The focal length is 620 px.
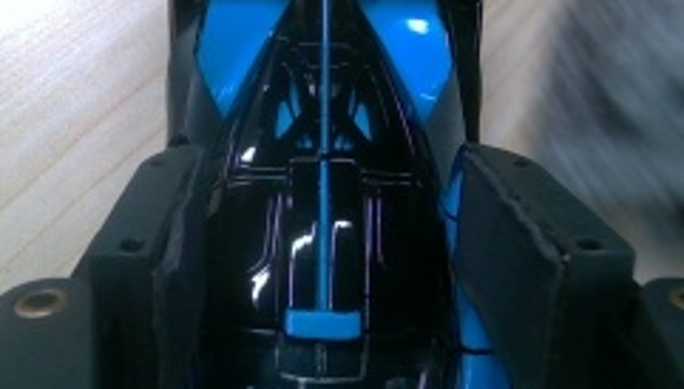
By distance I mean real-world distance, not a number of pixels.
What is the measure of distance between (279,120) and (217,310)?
1.26 inches

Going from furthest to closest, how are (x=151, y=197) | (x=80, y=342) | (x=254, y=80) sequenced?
(x=254, y=80) > (x=151, y=197) > (x=80, y=342)

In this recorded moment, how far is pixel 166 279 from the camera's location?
0.07m

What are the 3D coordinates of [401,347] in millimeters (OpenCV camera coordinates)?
(8, 21, 88)

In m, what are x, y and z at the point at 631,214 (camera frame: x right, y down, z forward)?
(0.062, 0.004, 0.142)

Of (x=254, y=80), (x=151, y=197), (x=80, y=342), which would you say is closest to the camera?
(x=80, y=342)

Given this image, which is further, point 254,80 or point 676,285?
point 254,80

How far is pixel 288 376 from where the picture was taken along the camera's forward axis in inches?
3.35

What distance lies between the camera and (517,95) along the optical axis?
0.540 ft

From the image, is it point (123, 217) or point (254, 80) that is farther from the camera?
point (254, 80)

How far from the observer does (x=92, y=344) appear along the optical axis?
5.9 centimetres

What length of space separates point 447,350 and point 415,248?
0.049ft

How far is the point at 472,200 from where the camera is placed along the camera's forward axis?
9.2 cm

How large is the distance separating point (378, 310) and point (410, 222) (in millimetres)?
15

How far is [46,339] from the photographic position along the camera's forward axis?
60 millimetres

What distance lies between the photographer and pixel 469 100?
118 mm

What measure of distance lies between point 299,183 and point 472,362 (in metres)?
0.04

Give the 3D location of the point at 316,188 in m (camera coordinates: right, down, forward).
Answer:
(-0.004, -0.001, 0.093)

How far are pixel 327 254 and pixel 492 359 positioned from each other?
27 millimetres

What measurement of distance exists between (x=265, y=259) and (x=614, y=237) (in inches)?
1.77

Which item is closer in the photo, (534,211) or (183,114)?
(534,211)

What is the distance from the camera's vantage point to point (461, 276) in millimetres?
96

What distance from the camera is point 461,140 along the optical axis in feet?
0.36
